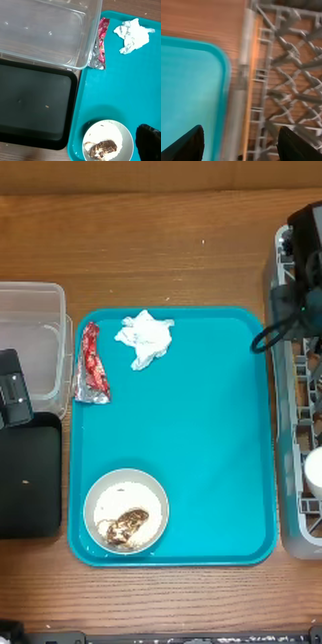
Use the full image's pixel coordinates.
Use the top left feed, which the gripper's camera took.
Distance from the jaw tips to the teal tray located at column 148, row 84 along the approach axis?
About 299 millimetres, forward only.
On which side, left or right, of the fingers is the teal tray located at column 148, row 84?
Right.
